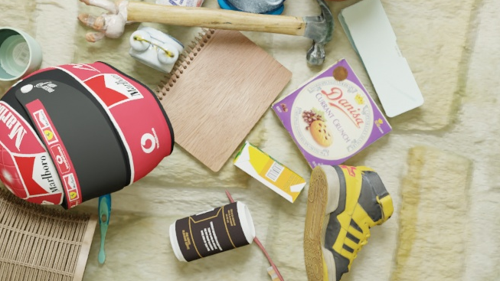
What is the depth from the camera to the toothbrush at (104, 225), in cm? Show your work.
Opposite edges: (105, 194), (104, 263)
Physical span across the view ≈ 11.6 cm
Span in the image = sqrt((105 - 104)^2 + (263 - 194)^2) = 69 px
Focal length ≈ 700 px
Depth = focal length * physical span / span in the image = 700 * 11.6 / 69 = 117.7 cm
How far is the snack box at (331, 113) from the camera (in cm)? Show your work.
Opposite edges: (294, 142), (368, 93)
Physical span across the view ≈ 14.8 cm
Span in the image = sqrt((368 - 294)^2 + (142 - 93)^2) = 89 px
Depth = focal length * physical span / span in the image = 700 * 14.8 / 89 = 116.4 cm
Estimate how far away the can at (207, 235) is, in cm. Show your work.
Opposite edges: (170, 243), (252, 219)
Physical span across the view ≈ 14.0 cm
Span in the image = sqrt((252 - 170)^2 + (243 - 219)^2) = 85 px
Depth = focal length * physical span / span in the image = 700 * 14.0 / 85 = 115.3 cm
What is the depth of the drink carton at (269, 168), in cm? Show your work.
Opposite edges: (239, 151), (301, 192)
Physical span across the view ≈ 12.2 cm
Span in the image = sqrt((301 - 239)^2 + (192 - 151)^2) = 74 px
Depth = focal length * physical span / span in the image = 700 * 12.2 / 74 = 115.4 cm
